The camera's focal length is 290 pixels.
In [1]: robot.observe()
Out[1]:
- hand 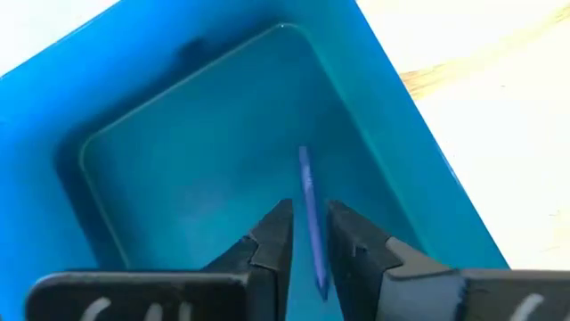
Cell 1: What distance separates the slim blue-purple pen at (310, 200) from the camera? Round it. 0.17 m
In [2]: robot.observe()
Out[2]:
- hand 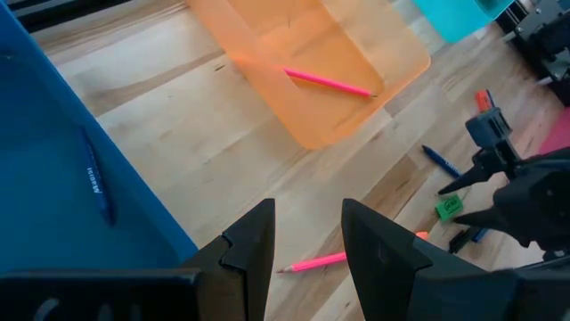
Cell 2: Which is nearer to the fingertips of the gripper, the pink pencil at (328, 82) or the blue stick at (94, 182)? the blue stick
